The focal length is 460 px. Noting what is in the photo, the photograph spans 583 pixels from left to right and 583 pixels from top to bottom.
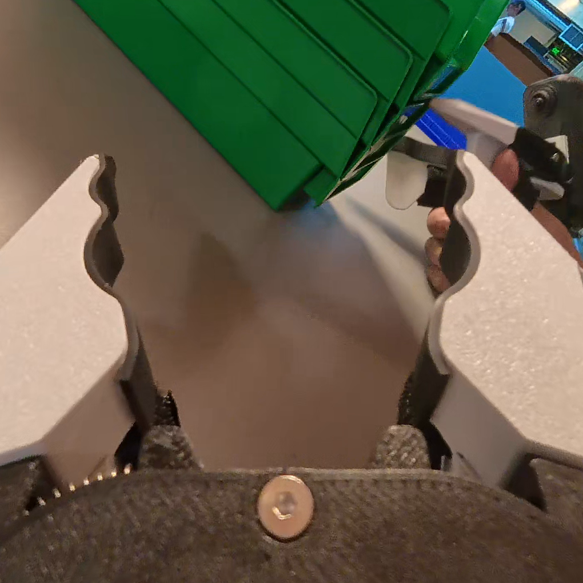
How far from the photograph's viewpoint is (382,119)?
0.235 meters

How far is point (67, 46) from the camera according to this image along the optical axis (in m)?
0.260

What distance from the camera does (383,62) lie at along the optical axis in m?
0.218

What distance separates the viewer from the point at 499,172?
28.5 centimetres

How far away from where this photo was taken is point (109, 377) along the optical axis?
7.2cm

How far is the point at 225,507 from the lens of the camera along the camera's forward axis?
0.056 metres

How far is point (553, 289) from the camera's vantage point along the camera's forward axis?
8.5cm

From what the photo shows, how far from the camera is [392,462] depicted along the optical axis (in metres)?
0.064

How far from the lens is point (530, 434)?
2.62 inches
